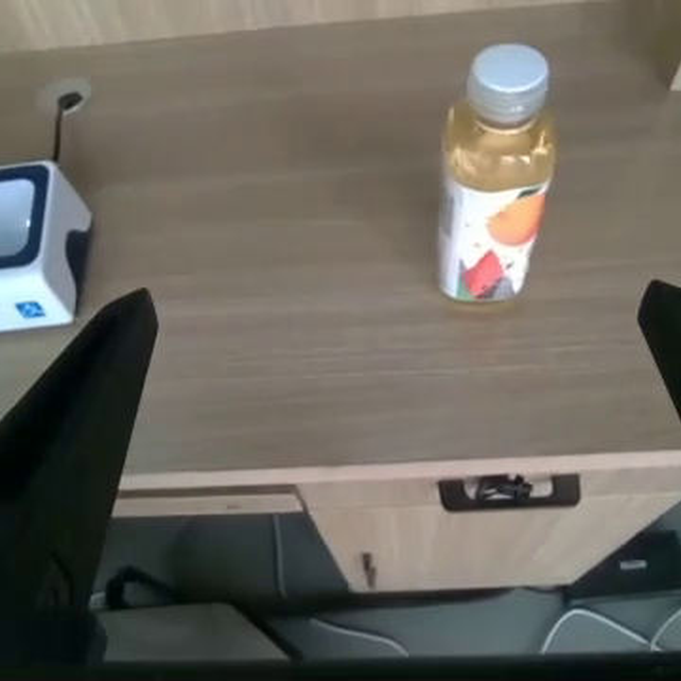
(1) Find the real distance, not the image one, between the white barcode scanner and the yellow juice bottle. No need to be exact. Reply in plain English.
Solution: The distance of the white barcode scanner from the yellow juice bottle is about 34 cm.
(2) How broad is the yellow juice bottle? No need to be exact. Reply in plain English.
Solution: The span of the yellow juice bottle from edge to edge is 6 cm.
(3) the white barcode scanner or the yellow juice bottle nearer to camera
Reply in plain English.
Solution: In the comparison between the white barcode scanner and the yellow juice bottle, the closer to the camera is the yellow juice bottle.
